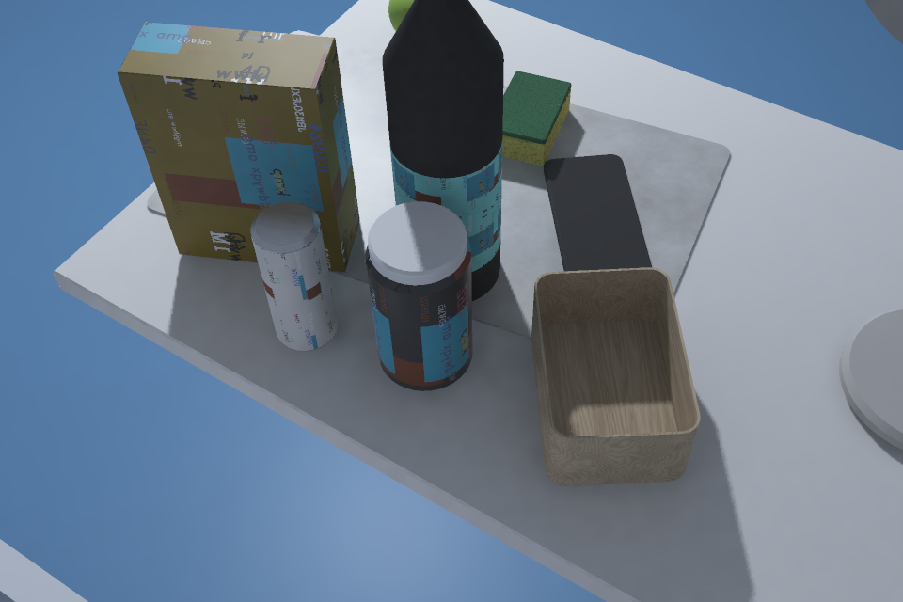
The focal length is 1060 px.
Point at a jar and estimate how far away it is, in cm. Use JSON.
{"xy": [420, 294], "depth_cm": 76.1}
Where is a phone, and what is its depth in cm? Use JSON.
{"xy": [594, 213], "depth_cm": 97.0}
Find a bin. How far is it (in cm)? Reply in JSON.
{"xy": [611, 377], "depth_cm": 86.3}
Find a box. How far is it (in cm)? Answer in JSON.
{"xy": [242, 134], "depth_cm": 82.8}
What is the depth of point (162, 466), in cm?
189.3
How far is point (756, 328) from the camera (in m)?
0.897
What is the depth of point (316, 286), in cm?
83.4
